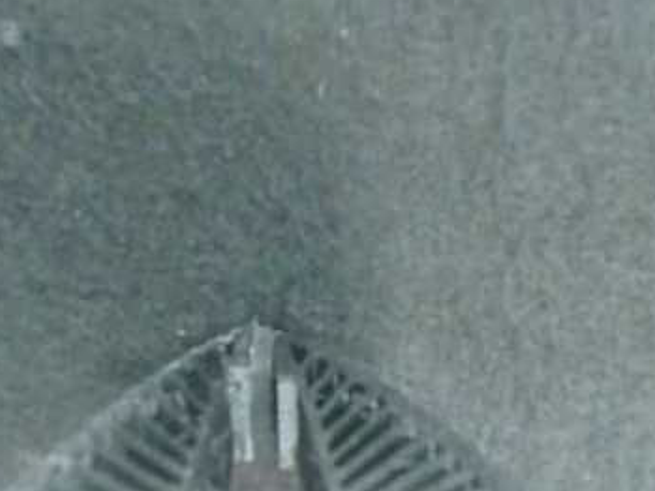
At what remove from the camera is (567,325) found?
0.492 ft

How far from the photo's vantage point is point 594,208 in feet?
0.480

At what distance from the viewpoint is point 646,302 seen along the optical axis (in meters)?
0.150

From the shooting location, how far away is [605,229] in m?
0.147

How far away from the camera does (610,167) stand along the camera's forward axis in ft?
0.478

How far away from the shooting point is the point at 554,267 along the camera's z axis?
147mm

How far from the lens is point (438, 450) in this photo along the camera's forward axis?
102 millimetres

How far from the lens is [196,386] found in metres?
0.114
